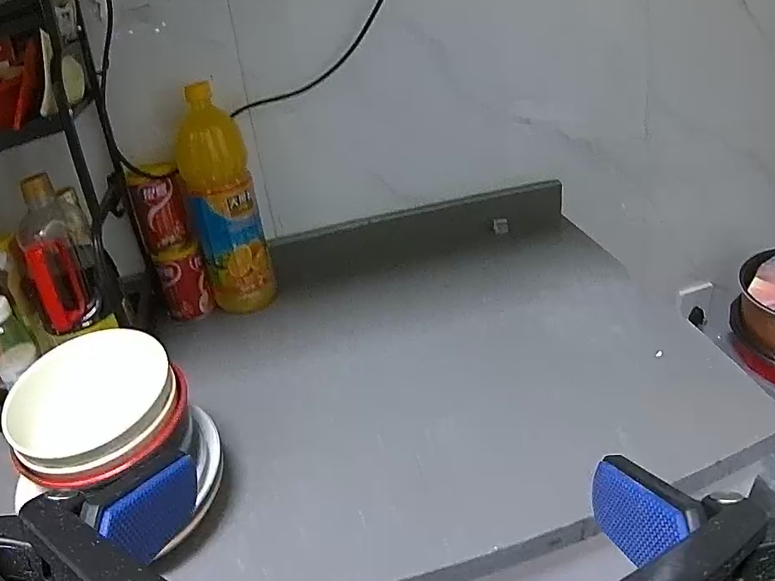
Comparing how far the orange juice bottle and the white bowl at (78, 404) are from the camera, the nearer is the white bowl.
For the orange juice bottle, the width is 8 cm.
